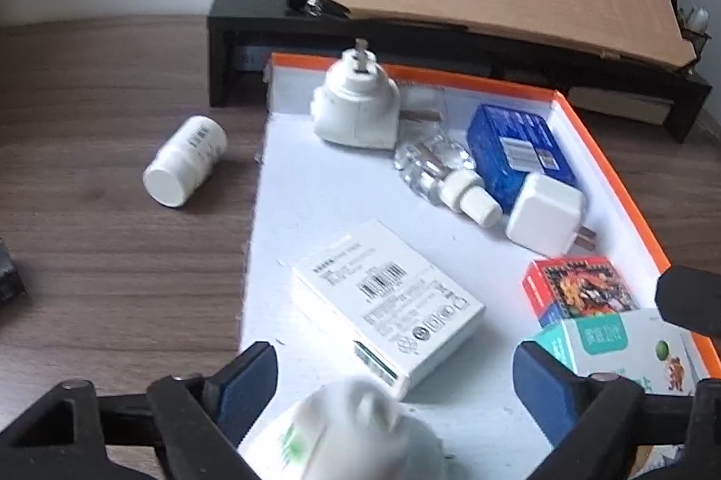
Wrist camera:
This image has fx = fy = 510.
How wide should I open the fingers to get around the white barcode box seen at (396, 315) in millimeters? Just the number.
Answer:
78
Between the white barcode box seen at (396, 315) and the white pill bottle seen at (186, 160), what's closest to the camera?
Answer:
white barcode box
